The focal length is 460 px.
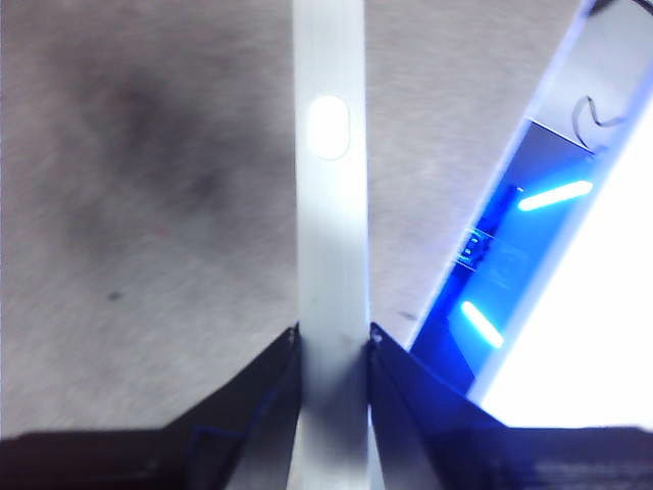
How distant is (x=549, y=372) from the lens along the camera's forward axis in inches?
10.11

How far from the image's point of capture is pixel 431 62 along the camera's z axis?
0.243m

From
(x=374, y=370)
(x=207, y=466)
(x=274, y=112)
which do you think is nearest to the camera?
(x=207, y=466)

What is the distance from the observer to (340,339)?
11.4cm

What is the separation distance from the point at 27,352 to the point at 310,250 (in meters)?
0.224

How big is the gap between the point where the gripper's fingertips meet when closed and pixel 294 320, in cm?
13.2

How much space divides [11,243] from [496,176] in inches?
10.38

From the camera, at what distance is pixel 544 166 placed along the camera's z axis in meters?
0.891

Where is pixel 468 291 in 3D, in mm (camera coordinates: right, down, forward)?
(244, 83, 841)

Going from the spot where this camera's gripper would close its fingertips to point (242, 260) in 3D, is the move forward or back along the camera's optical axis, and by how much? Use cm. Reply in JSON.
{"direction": "forward", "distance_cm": 12.8}

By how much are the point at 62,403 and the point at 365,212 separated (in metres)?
0.234

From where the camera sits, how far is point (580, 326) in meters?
0.256

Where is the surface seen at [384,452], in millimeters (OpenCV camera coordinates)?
(12, 48, 107)

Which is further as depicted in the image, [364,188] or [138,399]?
[138,399]

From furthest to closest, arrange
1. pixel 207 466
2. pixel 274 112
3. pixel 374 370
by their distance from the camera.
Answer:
pixel 274 112 > pixel 374 370 > pixel 207 466

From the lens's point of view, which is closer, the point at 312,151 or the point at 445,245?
the point at 312,151

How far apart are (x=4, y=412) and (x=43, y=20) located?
215mm

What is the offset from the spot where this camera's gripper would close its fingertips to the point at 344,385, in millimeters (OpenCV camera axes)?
(2, 5, -9)

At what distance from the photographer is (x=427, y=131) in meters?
0.246

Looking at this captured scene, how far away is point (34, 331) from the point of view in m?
0.255

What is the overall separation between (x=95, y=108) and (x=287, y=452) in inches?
8.52

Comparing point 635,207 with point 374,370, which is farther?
point 635,207

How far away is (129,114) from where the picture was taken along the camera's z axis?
0.809 ft

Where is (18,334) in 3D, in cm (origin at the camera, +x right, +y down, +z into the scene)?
(-17.3, 4.9, 25.5)

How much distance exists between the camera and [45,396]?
0.844 feet

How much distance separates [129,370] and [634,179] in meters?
0.293

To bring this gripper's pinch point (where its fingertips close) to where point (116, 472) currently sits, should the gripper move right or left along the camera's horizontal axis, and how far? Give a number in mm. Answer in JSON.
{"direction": "left", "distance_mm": 25}
